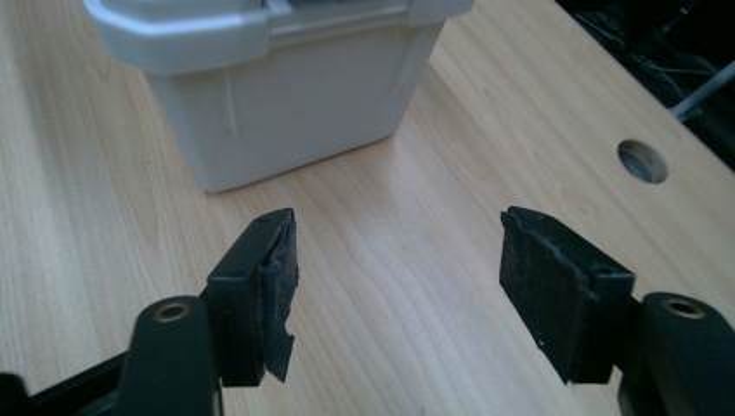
Prompt: What's the depth of the spot at pixel <534, 163> in this frame?
A. 0.59 meters
B. 0.32 meters
Response: B

Prompt: Guess how far the spot at pixel <279, 82> is from the lens.
A. 0.18 meters
B. 0.32 meters
Response: A

Prompt: How far is the spot at pixel <404, 245> from where the picture was taken?
A. 0.18 meters
B. 0.26 meters
Response: B

Prompt: How far is the spot at pixel <331, 99> located from the spot at pixel <534, 163>?
A. 0.09 meters
B. 0.28 meters
C. 0.13 meters
D. 0.19 meters
Response: D

Prompt: Check: the spot at pixel <331, 99> nearer than 0.1 meters to camera?
A. Yes
B. No
Response: B

Prompt: Next: depth of the spot at pixel <96, 101> minus depth of the spot at pixel <404, 368>.
A. 0.03 meters
B. 0.07 meters
C. 0.05 meters
D. 0.02 meters
Response: C

Prompt: How far back from the lens is the spot at pixel <569, 91>?
A. 0.37 meters
B. 0.64 meters
C. 0.21 meters
D. 0.12 meters
Response: A

